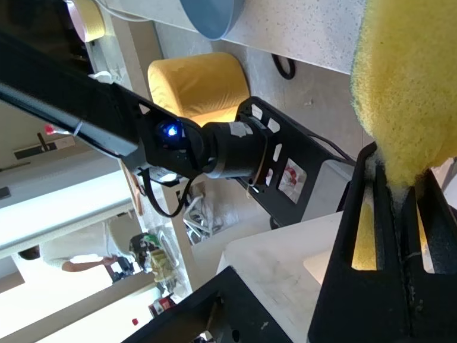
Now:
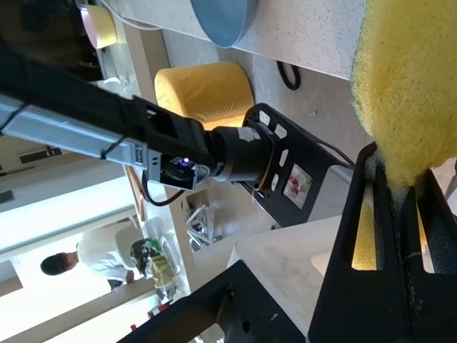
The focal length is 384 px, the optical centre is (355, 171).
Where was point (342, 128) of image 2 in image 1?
[339, 117]
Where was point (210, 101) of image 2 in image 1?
[205, 93]
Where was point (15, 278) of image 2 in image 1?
[16, 273]
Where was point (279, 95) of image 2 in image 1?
[274, 85]
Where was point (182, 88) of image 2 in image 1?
[176, 79]
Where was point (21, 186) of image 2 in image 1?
[18, 182]
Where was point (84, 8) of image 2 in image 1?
[69, 0]
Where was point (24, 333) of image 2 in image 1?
[28, 327]
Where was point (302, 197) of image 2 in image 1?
[296, 191]
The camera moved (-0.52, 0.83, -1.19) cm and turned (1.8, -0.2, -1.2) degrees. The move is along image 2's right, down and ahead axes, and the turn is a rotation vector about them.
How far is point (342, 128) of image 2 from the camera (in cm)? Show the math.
Match in image 1: (339, 117)
Lens distortion: small
With the camera's turn undone = (339, 117) rotated by (-1.8, 0.2, 1.2) degrees = (341, 129)
Shift in x = 341 - 342 = -1 px, too small to triangulate
Estimated depth ≈ 188.6 cm
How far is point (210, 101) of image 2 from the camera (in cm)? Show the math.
Match in image 1: (205, 93)
Lens distortion: small
With the camera's turn undone = (205, 93) rotated by (-1.8, 0.2, 1.2) degrees = (209, 103)
Shift in y = 103 - 101 = 2 px, too small to triangulate
Estimated depth ≈ 224.8 cm
